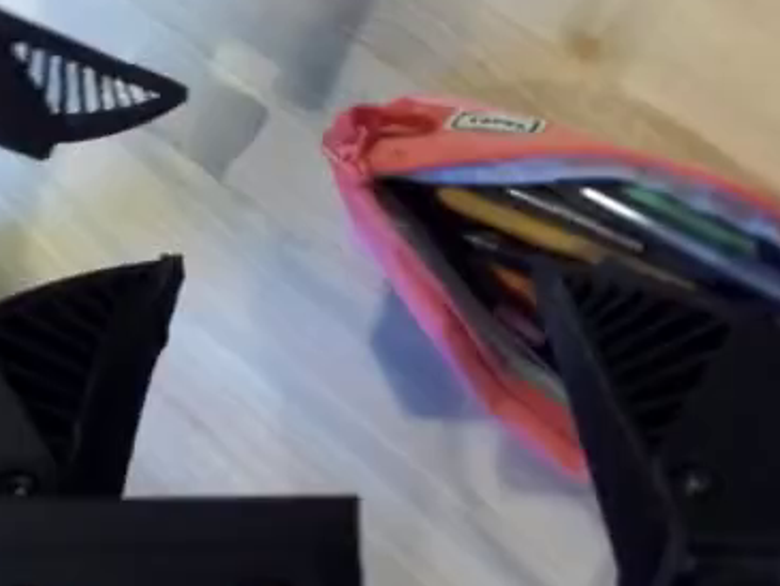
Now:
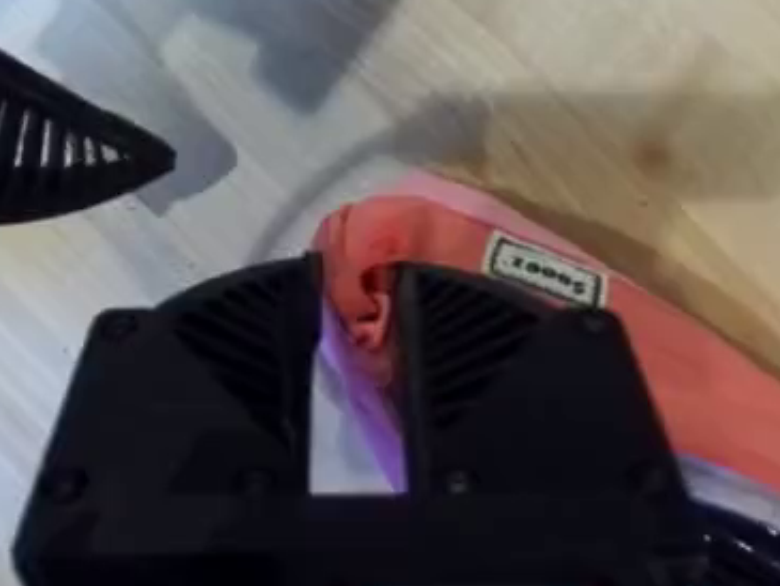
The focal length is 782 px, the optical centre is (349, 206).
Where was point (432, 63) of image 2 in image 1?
[407, 15]
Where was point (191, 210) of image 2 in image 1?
[251, 163]
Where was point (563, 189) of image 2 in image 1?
[519, 84]
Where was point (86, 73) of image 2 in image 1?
hidden
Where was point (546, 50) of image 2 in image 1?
out of view
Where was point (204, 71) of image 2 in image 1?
[250, 61]
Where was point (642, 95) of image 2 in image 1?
[564, 0]
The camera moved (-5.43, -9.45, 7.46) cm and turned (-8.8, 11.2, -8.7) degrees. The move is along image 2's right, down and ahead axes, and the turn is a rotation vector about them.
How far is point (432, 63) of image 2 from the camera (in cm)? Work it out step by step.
In image 1: (407, 15)
Lens distortion: small
Corrected for the turn = (407, 15) rotated by (8.8, -11.2, 8.7) degrees = (292, -119)
Disparity in y = -119 − 63 = -182 px
Pixels from centre = -119 − 206 = -325 px
Depth = (focal length × move down − pixels from centre × move ahead) ÷ disparity = (782 × (-9.45) − (-325) × 7.46) ÷ (-182) = (-7389.9 − (-2424.5)) ÷ (-182) = -4965.4 ÷ (-182) = 27.3 cm
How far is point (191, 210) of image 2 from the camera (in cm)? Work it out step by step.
In image 1: (251, 163)
Lens distortion: small
Corrected for the turn = (251, 163) rotated by (8.8, -11.2, 8.7) degrees = (104, 8)
Disparity in y = 8 − 210 = -202 px
Pixels from centre = 8 − 206 = -198 px
Depth = (focal length × move down − pixels from centre × move ahead) ÷ disparity = (782 × (-9.45) − (-198) × 7.46) ÷ (-202) = (-7389.9 − (-1477.08)) ÷ (-202) = -5912.82 ÷ (-202) = 29.3 cm
